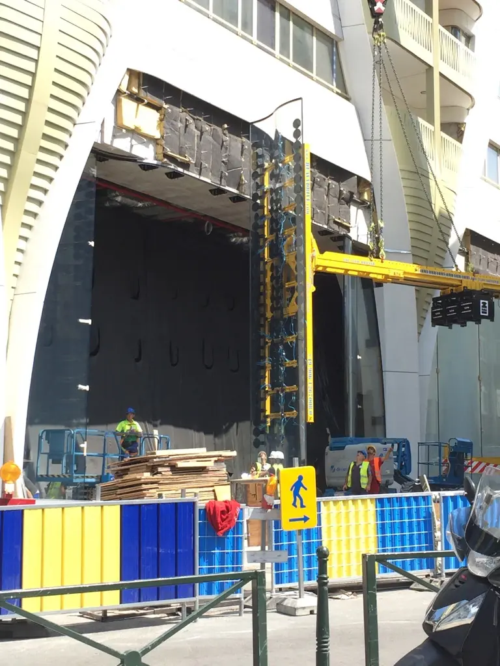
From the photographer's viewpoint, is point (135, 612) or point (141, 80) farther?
point (141, 80)

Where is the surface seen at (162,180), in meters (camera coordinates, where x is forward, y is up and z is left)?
(22.19, 3.75, 2.15)

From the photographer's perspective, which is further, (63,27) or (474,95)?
(474,95)

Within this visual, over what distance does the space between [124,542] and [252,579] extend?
4.67m

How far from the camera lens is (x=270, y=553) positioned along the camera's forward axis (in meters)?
10.2

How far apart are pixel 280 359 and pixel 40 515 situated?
1191 cm

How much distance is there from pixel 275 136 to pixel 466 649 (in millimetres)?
18181

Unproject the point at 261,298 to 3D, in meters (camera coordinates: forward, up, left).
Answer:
(21.25, 0.82, -0.27)

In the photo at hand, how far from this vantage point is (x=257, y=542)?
11.9 m

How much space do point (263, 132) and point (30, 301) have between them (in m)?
8.07

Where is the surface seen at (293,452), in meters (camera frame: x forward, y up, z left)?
(20.03, -2.65, -0.96)

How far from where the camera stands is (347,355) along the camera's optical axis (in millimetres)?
27172

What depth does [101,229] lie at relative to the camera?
25.0 metres

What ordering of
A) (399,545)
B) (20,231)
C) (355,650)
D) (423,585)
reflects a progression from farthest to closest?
1. (20,231)
2. (399,545)
3. (355,650)
4. (423,585)

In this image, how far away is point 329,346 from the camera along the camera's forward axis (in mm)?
31375

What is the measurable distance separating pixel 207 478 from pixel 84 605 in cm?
459

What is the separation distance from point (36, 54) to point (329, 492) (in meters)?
13.0

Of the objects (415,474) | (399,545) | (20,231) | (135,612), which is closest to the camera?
(135,612)

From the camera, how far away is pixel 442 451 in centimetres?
3369

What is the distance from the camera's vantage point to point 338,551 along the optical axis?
1177 cm

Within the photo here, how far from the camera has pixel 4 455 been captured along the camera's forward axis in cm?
1568

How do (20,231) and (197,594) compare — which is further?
(20,231)

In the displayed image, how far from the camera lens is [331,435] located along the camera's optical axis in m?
30.4
